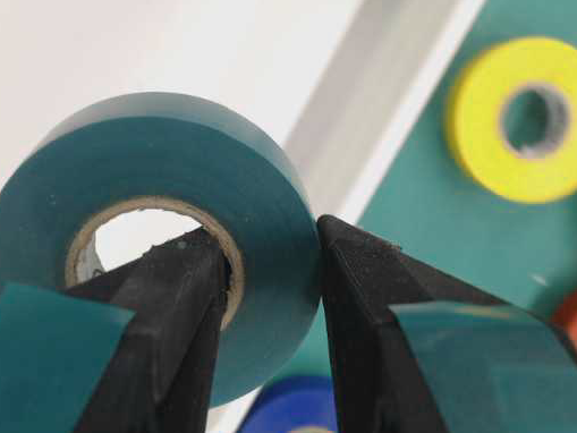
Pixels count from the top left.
Find any tape. Give the pixel, then the depth in centimeters. (Use "null" if it's out of view.) Answer: (155, 189), 13.8 centimeters
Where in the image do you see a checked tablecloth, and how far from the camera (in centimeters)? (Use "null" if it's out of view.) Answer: null
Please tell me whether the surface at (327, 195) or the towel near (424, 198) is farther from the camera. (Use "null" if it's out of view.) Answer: null
